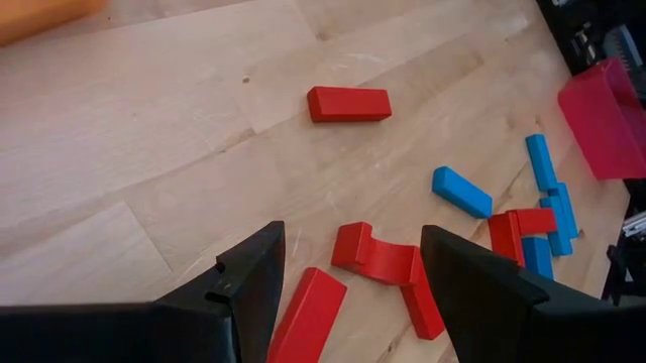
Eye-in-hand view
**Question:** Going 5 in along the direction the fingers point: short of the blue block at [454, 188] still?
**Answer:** Yes

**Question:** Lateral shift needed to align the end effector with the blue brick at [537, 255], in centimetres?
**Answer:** 21.4 cm right

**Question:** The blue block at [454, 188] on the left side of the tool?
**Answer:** No

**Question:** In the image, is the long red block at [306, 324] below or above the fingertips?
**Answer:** Below

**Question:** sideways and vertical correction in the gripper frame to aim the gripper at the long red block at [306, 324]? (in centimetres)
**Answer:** 2.3 cm left / 9.9 cm down

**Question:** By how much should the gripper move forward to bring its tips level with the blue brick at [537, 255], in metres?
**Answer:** Around 0.202 m

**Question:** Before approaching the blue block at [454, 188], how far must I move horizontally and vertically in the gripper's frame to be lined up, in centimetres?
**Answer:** 11.5 cm right / 5.6 cm down

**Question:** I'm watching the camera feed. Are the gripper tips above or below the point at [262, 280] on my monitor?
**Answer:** Above

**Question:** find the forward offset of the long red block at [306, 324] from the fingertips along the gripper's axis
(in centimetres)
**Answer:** Around 6.8 cm

